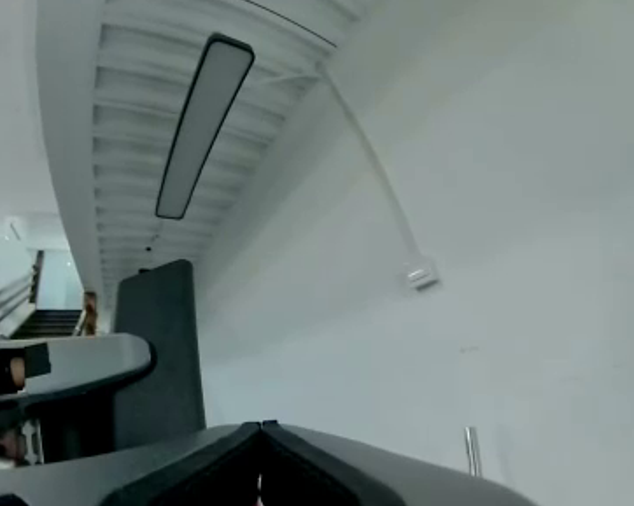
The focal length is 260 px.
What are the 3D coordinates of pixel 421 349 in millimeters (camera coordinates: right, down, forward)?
(352, 308, 831)

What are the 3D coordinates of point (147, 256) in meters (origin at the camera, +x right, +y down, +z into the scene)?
(-1.909, 0.002, 2.618)

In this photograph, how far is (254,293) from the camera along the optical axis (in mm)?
1770

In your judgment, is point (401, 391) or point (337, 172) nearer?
point (401, 391)

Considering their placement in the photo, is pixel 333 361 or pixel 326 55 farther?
pixel 326 55

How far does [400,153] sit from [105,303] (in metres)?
4.23

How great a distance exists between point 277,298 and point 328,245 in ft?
1.64

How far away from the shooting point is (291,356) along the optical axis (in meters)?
1.35

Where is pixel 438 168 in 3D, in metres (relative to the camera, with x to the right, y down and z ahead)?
(0.412, -0.284, 0.873)

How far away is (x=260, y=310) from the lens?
1.68 meters

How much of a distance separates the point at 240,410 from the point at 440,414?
156.7 centimetres

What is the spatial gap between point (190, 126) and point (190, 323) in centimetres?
125.7

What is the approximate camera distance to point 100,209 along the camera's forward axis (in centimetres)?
175.7

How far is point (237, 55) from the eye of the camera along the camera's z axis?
0.90 meters

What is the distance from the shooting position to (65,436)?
0.333ft

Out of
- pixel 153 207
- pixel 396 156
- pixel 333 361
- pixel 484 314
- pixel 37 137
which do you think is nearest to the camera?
pixel 484 314

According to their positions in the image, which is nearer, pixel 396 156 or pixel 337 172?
pixel 396 156

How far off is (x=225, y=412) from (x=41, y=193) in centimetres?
464.7

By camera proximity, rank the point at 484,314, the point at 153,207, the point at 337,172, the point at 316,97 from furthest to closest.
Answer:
the point at 153,207, the point at 316,97, the point at 337,172, the point at 484,314

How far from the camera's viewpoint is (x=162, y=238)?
7.962 feet

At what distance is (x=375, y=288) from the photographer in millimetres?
1013

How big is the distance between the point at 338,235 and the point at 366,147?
397 millimetres

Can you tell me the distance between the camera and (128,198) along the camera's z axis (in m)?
1.80
